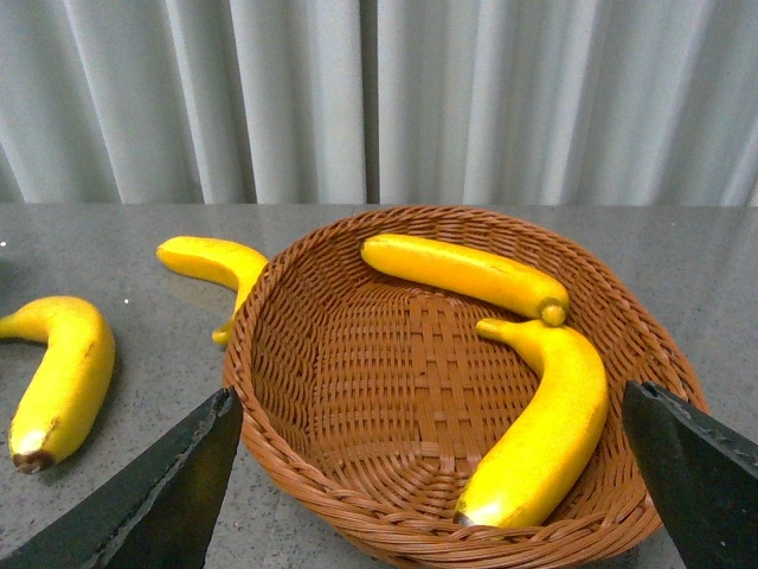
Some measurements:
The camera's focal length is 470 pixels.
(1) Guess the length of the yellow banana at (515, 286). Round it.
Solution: It's about 18cm long.
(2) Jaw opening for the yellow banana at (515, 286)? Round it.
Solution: Roughly 4cm.
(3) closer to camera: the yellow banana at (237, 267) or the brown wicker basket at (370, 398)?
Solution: The brown wicker basket, it seems.
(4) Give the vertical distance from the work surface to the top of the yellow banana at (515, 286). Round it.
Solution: Its top is 6cm up.
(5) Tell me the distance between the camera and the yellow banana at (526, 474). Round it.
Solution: Approximately 22cm.
